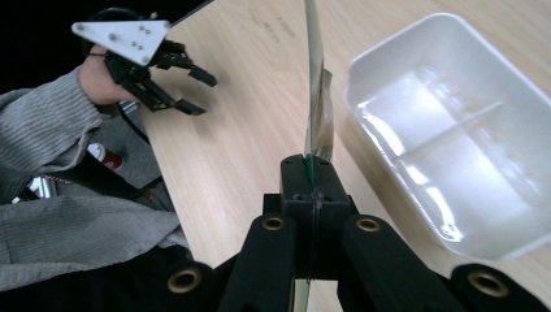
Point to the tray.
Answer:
[520, 248]
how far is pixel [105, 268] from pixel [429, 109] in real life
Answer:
50.7 cm
